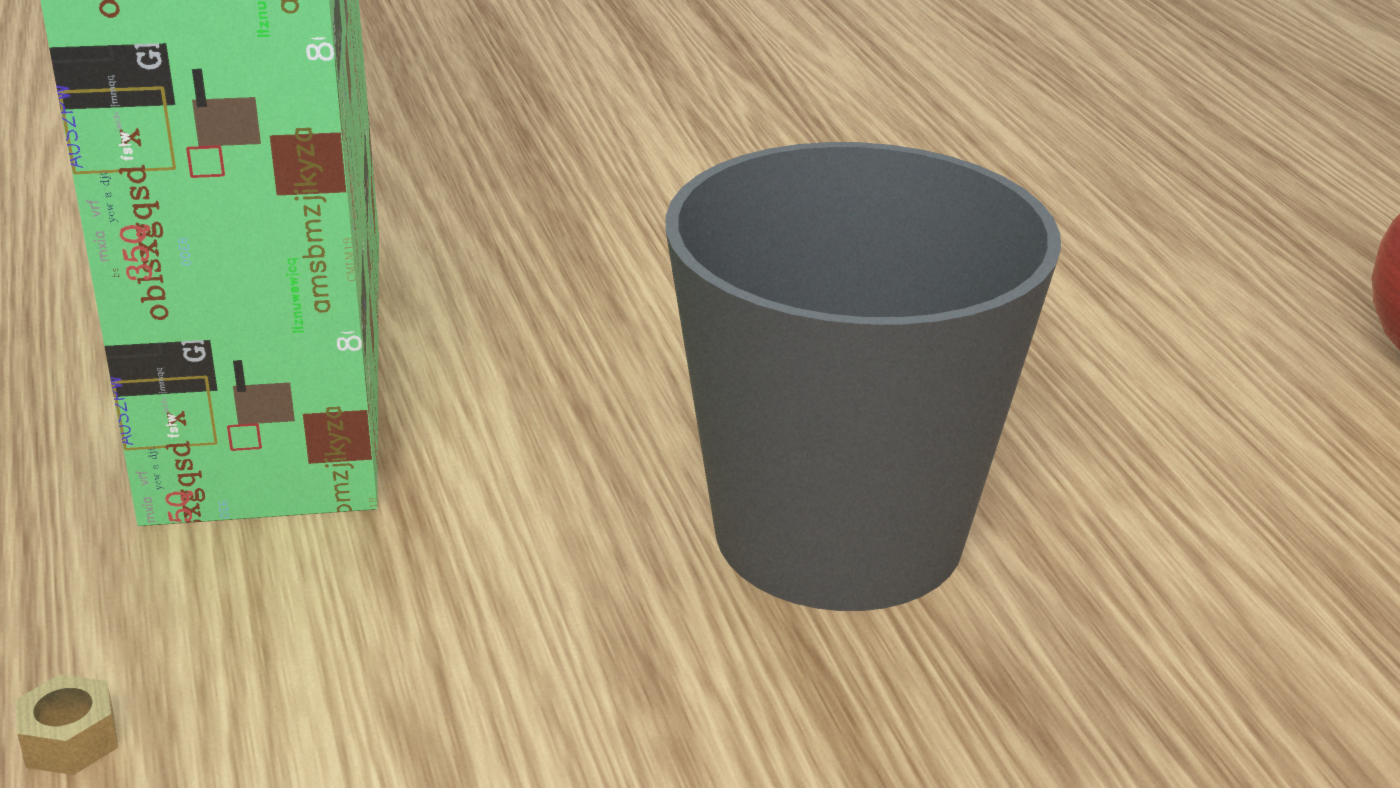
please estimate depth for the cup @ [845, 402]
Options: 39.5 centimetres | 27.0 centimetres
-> 39.5 centimetres
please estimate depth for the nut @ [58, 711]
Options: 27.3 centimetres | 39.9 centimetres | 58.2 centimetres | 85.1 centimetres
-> 39.9 centimetres
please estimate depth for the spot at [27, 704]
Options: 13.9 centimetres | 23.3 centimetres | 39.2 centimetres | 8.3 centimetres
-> 39.2 centimetres
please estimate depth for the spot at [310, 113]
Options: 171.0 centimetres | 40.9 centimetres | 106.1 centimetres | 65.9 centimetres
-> 40.9 centimetres
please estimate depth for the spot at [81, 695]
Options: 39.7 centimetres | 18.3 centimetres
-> 39.7 centimetres
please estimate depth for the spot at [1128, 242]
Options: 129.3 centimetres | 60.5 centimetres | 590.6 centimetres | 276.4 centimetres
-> 60.5 centimetres
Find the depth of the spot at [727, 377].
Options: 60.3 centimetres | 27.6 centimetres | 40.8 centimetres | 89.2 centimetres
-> 40.8 centimetres
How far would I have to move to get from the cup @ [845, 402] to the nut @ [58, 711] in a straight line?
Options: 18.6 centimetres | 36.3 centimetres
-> 18.6 centimetres
